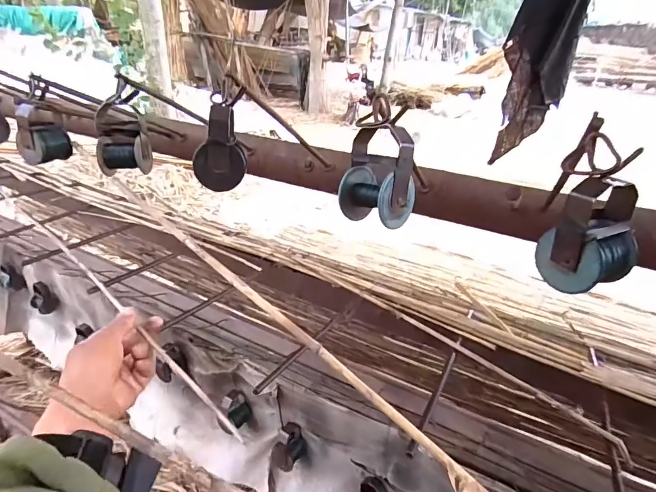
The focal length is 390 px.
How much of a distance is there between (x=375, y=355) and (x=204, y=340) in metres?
0.365

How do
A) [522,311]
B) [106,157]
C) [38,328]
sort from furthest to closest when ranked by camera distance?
[522,311] > [38,328] > [106,157]

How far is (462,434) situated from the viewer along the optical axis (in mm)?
555

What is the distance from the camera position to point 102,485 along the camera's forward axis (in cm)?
26.4

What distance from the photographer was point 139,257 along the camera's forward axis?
114.7 cm

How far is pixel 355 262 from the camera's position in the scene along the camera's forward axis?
2.474 metres

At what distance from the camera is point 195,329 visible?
2.449ft

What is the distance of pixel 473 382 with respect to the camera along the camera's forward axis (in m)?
0.778

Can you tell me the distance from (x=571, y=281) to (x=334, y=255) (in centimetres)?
233.0

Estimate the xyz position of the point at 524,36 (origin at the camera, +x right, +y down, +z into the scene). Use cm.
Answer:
(92.9, -99.2, 186.5)

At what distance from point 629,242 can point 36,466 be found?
1.357ft

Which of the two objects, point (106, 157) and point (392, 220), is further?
point (106, 157)

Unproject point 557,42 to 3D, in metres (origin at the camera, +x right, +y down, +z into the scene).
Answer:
(1.024, -0.906, 1.760)

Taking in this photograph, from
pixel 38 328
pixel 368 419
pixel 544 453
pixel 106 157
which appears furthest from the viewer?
pixel 38 328

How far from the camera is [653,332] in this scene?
7.050ft

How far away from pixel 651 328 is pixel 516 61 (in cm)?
159.0

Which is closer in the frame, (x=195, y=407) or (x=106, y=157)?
(x=106, y=157)

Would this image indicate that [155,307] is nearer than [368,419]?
No

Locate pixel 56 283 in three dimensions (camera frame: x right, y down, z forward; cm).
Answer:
(-69.0, 9.5, 100.0)

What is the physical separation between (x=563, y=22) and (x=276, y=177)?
1739mm

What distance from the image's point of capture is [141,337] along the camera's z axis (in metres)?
0.401

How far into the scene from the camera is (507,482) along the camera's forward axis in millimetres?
525

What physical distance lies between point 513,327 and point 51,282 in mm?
1070
